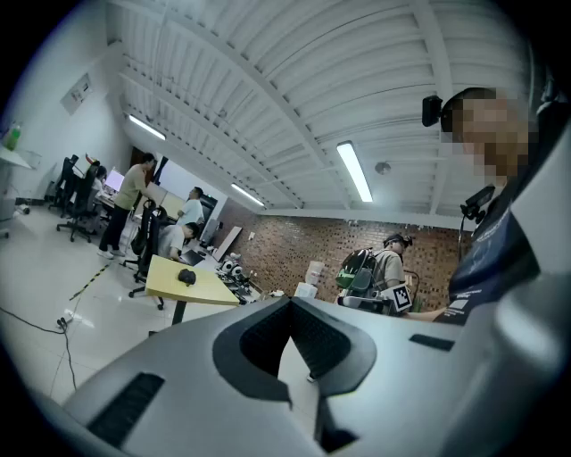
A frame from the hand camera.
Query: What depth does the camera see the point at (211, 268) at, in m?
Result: 3.912 m
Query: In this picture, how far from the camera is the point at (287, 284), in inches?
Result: 128.6 in
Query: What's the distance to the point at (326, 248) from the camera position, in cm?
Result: 300.4 cm
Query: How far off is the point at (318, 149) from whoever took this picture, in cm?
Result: 194.6 cm
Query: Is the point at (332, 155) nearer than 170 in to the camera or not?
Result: yes
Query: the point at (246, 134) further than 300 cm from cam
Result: no
